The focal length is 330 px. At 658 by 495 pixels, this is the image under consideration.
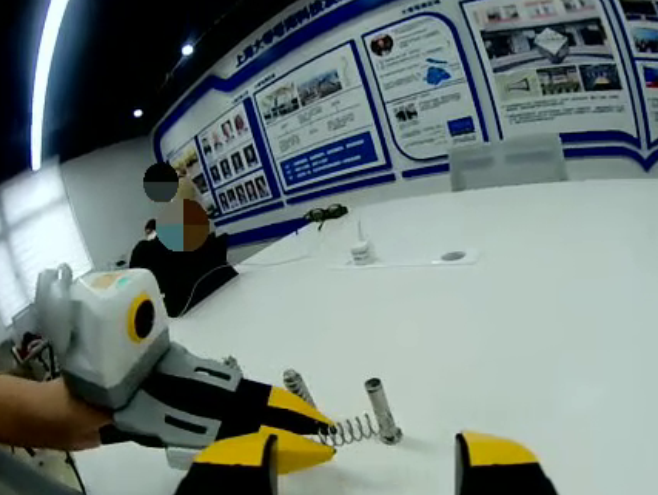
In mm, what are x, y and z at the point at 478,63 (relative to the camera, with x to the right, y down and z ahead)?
(914, -1230, 1702)

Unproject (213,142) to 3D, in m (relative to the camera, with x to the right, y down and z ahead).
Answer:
(-1.362, -1.237, 3.488)

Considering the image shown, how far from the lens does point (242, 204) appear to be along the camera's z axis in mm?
3619

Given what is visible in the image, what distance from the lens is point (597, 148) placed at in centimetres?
144.7

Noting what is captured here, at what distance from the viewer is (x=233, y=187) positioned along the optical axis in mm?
3585

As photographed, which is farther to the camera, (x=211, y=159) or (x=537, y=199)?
(x=211, y=159)

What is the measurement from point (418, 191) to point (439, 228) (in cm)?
177.9

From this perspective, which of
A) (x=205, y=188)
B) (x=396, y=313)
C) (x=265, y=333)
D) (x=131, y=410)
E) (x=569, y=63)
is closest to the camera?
(x=131, y=410)

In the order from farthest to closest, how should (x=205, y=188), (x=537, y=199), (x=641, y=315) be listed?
(x=205, y=188) > (x=537, y=199) > (x=641, y=315)

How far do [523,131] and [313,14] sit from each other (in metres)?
1.88

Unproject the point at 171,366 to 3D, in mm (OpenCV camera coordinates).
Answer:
(-109, 76, 191)

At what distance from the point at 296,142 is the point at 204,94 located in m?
1.52

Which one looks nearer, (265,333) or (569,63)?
(265,333)

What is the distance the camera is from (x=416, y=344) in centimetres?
32.0

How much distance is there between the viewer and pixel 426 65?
6.271 feet

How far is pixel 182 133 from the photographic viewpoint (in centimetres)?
378.9

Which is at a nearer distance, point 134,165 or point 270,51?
point 270,51

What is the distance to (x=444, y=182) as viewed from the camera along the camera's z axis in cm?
221.0

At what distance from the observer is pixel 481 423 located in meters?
0.19

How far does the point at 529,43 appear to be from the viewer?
1439mm

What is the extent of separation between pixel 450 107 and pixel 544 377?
2136mm

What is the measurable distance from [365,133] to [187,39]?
2.43 meters

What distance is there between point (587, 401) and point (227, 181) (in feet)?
12.55
